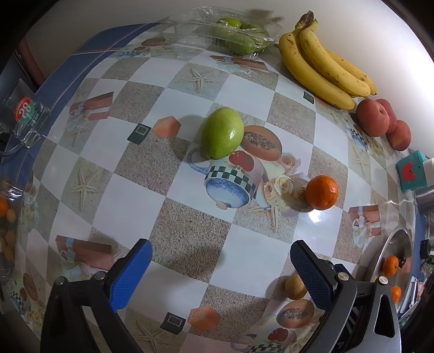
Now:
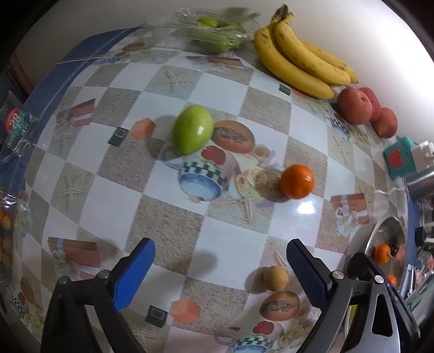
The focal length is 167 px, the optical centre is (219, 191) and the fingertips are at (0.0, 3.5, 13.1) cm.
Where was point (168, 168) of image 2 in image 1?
[194, 171]
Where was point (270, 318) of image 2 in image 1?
[285, 326]
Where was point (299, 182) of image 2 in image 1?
[325, 194]
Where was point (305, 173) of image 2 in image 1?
[331, 185]
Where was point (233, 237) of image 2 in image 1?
[258, 245]
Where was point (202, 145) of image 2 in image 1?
[232, 150]
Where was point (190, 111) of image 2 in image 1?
[221, 113]
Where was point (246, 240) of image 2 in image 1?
[270, 249]
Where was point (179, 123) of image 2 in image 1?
[210, 125]
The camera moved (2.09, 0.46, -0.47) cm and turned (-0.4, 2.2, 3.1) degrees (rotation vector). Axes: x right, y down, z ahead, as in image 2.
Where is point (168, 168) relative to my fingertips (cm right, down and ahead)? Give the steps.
Same point in image 1: (194, 171)
Lens distortion: too large to triangulate
Estimated depth ~ 16.4 cm
Right of the camera ~ -5.2 cm
Down from the camera ~ -2.4 cm
Offset = (right, down, depth) - fingertips = (-5.2, -2.4, 16.4) - (0.0, 3.5, 13.1) = (-5.2, -5.9, 3.3) cm
Between the fingers? no
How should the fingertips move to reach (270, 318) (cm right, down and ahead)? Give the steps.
Same point in image 1: (285, 326)
Lens distortion: too large to triangulate
Estimated depth ~ 14.0 cm
Right of the camera ~ 5.7 cm
Down from the camera ~ 14.3 cm
Offset = (right, down, depth) - fingertips = (5.7, 14.3, 14.0) - (0.0, 3.5, 13.1) = (5.7, 10.8, 0.9) cm
Between the fingers? no
